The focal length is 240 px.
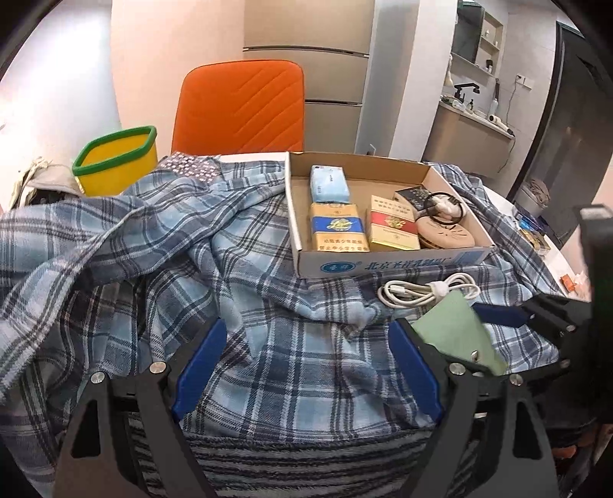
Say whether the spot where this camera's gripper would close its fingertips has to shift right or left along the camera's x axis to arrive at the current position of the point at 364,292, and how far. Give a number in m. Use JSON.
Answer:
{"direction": "right", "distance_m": 0.053}

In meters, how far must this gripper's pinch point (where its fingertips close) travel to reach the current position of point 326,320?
0.05

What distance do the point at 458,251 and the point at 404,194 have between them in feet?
0.39

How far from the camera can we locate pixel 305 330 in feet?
0.60

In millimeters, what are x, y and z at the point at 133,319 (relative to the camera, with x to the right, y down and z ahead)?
(-140, 52, 149)

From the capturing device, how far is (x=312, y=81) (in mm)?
771

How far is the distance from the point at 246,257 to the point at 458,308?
0.20 meters

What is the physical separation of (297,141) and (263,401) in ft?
1.77

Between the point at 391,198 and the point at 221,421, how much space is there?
1.071ft

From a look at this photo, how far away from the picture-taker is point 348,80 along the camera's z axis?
778 mm

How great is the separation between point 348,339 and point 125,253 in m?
0.18

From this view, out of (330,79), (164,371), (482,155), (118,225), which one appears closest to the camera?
(164,371)

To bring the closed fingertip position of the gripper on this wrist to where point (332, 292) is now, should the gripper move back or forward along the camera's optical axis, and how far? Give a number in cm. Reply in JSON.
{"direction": "forward", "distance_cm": 6.7}

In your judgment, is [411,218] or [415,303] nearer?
[415,303]

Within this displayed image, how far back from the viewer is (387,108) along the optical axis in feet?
3.53

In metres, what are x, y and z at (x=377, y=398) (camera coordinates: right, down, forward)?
(0.051, 0.101, 0.139)

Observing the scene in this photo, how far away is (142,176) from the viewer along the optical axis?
25.1 cm

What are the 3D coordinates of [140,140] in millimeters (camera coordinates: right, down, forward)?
(-260, -183, 270)

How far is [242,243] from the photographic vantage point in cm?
24.4

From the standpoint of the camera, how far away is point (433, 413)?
56 mm

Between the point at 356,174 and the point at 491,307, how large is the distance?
0.850 feet

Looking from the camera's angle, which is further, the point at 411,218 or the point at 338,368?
the point at 411,218

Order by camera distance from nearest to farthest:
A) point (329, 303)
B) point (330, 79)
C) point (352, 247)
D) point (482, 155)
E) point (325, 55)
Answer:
point (329, 303)
point (352, 247)
point (325, 55)
point (330, 79)
point (482, 155)

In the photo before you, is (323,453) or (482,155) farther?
(482,155)

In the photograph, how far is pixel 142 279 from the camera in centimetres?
17.1

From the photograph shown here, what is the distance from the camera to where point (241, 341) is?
0.522 ft

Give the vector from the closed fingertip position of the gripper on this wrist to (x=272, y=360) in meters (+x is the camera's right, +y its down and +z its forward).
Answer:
(-0.023, 0.040, 0.025)
